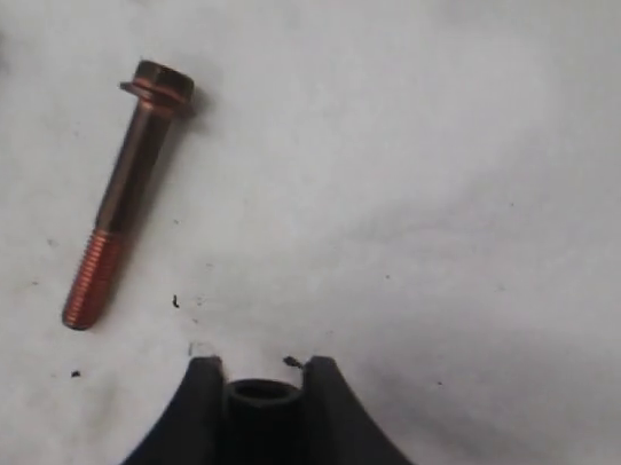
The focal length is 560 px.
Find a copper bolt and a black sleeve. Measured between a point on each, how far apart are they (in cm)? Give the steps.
Copper bolt: pixel (130, 189), depth ≈ 15.2 cm
Black sleeve: pixel (260, 435), depth ≈ 10.1 cm
Gap in the image plane ≈ 6.1 cm
Depth gap = 15.2 - 10.1 = 5.1 cm
Distance = √(gap in the image plane² + depth gap²) = √(6.1² + 5.1²) = 8.0 cm
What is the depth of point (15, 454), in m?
0.168
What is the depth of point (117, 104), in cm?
16.1
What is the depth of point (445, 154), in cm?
14.8
